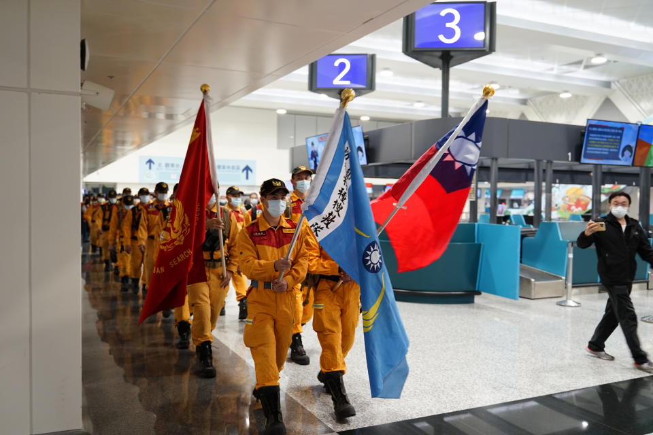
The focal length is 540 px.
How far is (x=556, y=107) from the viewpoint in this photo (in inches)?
901

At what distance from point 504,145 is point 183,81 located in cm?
551

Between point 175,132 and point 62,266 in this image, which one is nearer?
point 62,266

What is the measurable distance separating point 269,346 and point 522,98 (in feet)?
75.5

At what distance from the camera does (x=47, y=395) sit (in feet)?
10.0

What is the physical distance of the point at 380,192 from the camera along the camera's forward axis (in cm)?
1989

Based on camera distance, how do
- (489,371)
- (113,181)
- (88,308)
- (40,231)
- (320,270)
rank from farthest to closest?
(113,181) > (88,308) > (489,371) > (320,270) > (40,231)

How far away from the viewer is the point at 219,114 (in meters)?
23.2

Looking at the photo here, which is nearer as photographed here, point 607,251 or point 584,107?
point 607,251

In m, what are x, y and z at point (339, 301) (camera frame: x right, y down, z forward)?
(0.09, 0.61, 3.92)

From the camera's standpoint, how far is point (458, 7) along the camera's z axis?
7883mm

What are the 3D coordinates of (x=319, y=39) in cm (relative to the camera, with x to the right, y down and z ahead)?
(-5, -132, 403)

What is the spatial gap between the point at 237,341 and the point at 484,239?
4.43m

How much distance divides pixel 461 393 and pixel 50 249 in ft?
10.1

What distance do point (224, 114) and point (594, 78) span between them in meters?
14.5

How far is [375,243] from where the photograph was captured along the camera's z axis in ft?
11.2

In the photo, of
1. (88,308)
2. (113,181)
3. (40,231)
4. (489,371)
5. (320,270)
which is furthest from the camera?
(113,181)

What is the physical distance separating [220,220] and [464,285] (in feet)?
16.6

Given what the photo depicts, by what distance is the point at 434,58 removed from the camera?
8.59 metres

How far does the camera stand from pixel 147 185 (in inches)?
864

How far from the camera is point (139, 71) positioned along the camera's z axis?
5.34m

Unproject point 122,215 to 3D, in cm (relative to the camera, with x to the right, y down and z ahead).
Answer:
(-364, -3, 967)

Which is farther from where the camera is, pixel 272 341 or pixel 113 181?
pixel 113 181
